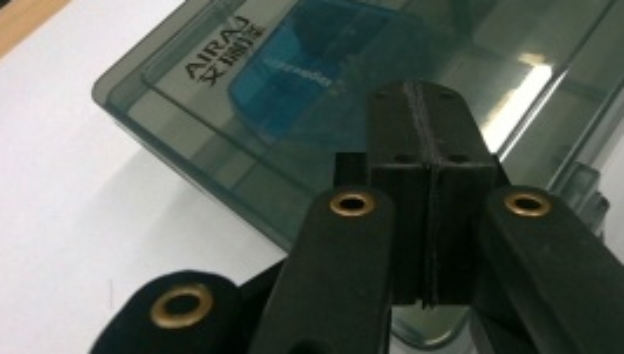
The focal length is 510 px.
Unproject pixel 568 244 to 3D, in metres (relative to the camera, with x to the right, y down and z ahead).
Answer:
(0.034, 0.009, 0.065)

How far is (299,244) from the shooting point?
0.230 feet

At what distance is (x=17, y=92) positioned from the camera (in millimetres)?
268

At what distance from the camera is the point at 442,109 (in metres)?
0.101

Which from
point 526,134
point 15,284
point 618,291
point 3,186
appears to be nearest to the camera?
point 618,291

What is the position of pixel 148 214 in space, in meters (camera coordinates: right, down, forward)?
(-0.058, 0.013, 0.195)

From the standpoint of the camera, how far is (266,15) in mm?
194

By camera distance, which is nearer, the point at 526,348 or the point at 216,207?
the point at 526,348

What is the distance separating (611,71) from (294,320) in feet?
0.480

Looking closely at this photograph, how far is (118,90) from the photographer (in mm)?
162

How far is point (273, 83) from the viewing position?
0.175 m

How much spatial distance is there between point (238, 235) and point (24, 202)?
103 mm

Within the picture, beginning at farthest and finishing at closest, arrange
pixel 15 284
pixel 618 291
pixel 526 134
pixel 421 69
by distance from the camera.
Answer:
pixel 15 284
pixel 421 69
pixel 526 134
pixel 618 291

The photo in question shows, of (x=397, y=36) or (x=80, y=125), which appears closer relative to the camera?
(x=397, y=36)

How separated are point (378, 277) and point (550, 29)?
0.148 metres

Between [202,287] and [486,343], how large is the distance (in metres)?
0.045

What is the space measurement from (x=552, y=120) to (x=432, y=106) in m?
0.071

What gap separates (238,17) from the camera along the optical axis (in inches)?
7.34

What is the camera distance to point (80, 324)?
0.179m

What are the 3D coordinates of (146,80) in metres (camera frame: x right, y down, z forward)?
(-0.052, -0.031, 0.168)

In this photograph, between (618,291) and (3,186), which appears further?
(3,186)

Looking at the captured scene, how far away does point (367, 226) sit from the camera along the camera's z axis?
0.073 metres

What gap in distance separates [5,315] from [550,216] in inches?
7.45
